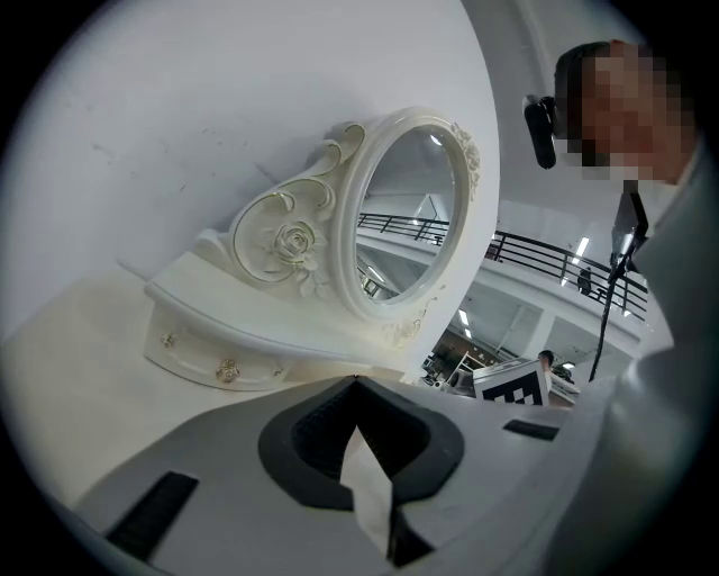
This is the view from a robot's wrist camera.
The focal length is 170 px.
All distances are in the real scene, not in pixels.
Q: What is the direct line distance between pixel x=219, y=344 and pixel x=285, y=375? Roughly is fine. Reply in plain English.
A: Best guess: 96 millimetres.
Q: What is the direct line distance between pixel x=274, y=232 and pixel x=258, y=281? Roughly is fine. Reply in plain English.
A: Best guess: 80 millimetres.
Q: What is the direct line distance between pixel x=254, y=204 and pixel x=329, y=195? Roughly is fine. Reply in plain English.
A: Best guess: 117 millimetres.
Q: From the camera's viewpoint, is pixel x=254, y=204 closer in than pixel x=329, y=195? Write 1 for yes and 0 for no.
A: 1
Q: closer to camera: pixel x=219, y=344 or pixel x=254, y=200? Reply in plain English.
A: Pixel x=219, y=344, by the look of it.
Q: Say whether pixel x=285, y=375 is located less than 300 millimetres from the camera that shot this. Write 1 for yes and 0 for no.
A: 1
